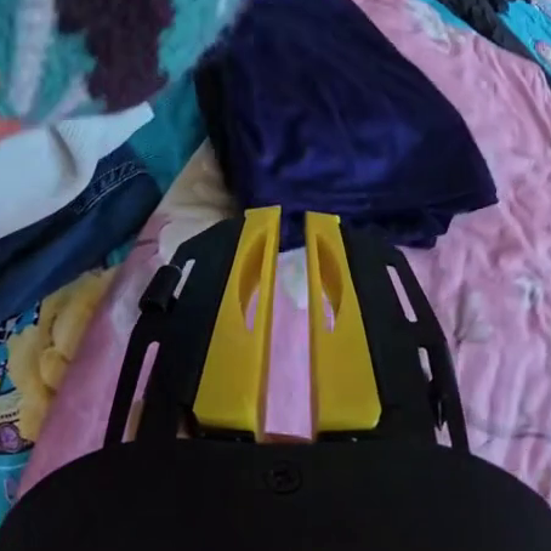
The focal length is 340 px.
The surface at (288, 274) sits 0.244 meters from the camera.
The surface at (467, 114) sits 0.359 meters from the camera.
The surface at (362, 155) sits 0.278 meters from the camera.
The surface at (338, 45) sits 0.320 meters from the camera.
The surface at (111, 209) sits 0.226 meters from the camera.
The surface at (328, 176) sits 0.266 meters from the camera.
